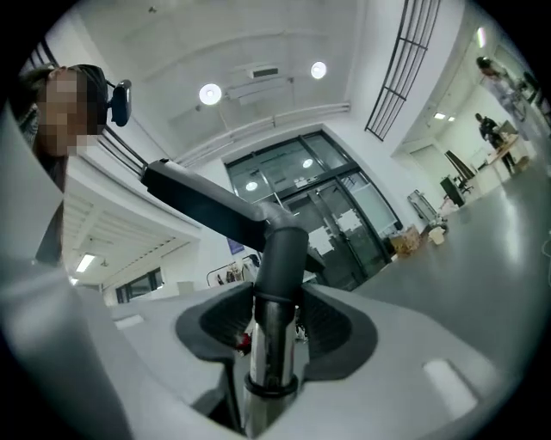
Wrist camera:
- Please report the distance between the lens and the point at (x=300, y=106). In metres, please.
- 3.404 metres
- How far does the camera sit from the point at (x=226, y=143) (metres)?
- 3.333 metres
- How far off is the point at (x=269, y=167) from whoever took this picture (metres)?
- 3.592 metres
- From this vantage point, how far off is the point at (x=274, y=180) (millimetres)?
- 3422 millimetres
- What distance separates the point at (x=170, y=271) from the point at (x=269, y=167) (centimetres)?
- 375.4 centimetres
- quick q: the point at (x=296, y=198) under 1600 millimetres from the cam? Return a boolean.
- False
